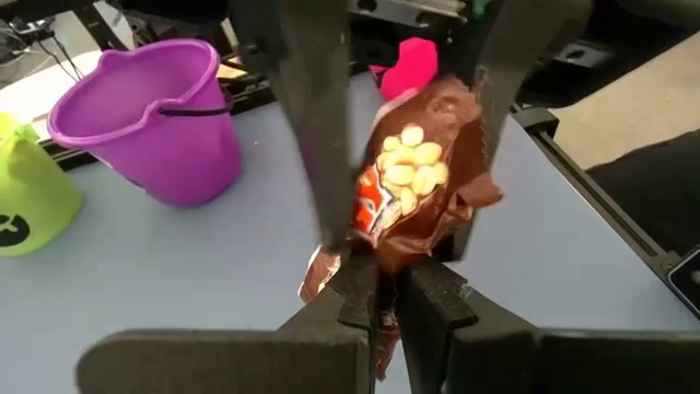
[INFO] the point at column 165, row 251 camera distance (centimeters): 37.4
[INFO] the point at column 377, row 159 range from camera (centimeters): 9.5
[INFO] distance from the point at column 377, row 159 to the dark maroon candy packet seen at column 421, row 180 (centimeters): 1.3
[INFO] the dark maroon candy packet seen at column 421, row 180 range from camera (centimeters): 9.1
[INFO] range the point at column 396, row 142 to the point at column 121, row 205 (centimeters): 45.4
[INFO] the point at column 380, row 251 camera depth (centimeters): 9.1
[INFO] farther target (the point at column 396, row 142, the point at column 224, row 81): point at column 224, row 81
